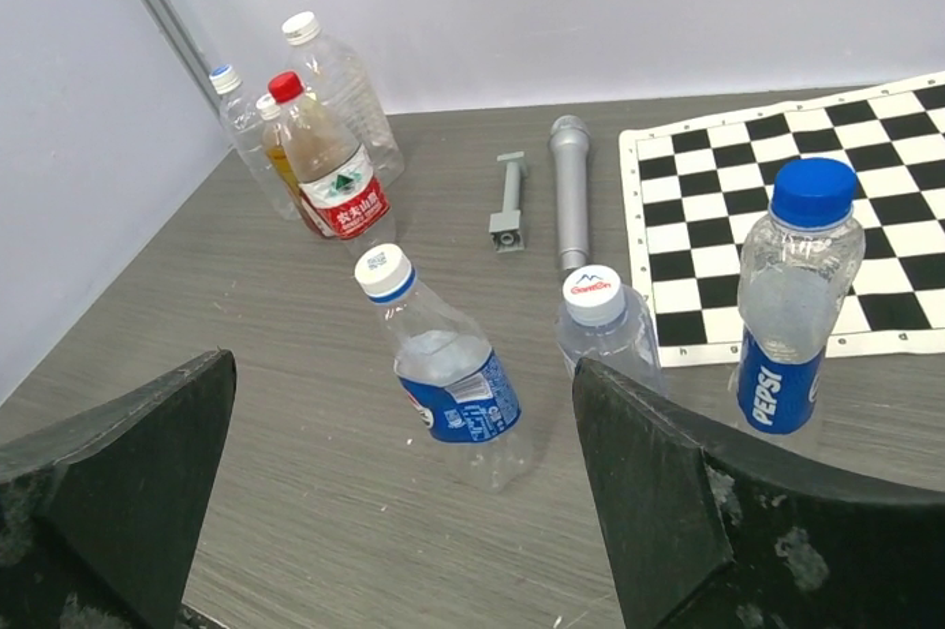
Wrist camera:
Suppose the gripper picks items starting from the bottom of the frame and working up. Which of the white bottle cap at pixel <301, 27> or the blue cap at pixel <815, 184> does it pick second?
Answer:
the white bottle cap
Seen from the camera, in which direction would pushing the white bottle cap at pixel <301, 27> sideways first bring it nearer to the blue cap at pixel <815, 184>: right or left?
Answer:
right
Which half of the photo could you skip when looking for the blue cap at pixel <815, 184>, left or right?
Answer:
left
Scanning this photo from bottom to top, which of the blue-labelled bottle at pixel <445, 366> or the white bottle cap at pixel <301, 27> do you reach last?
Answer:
the white bottle cap
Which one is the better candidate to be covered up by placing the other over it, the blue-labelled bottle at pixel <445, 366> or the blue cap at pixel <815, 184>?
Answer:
the blue cap
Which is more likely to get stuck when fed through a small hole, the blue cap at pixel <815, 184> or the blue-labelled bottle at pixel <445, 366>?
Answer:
the blue-labelled bottle
